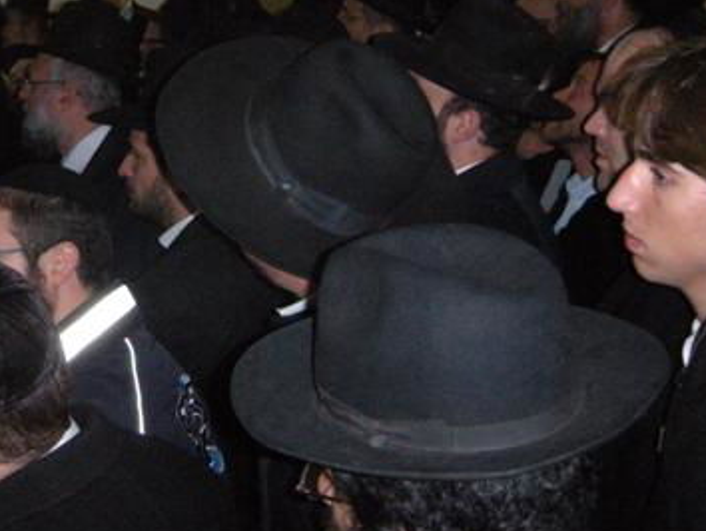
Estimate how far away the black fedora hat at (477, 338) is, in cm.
103.0
